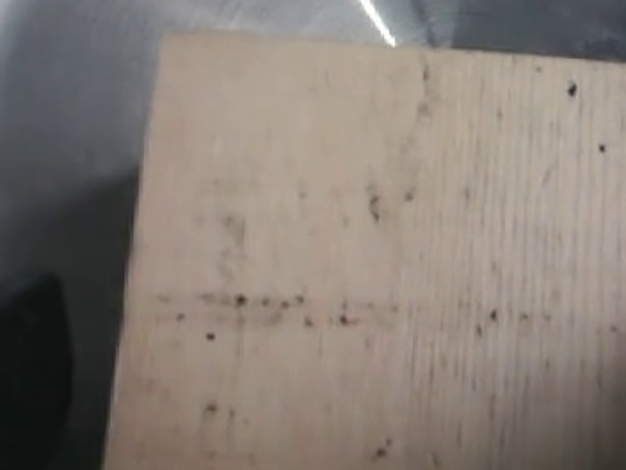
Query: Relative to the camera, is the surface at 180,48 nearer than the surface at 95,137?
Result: Yes
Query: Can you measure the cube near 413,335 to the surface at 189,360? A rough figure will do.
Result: ~29 mm
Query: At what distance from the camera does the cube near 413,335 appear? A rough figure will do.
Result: ~118 mm
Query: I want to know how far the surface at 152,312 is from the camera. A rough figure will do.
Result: ~119 mm
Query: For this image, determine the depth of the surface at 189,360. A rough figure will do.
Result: ~118 mm
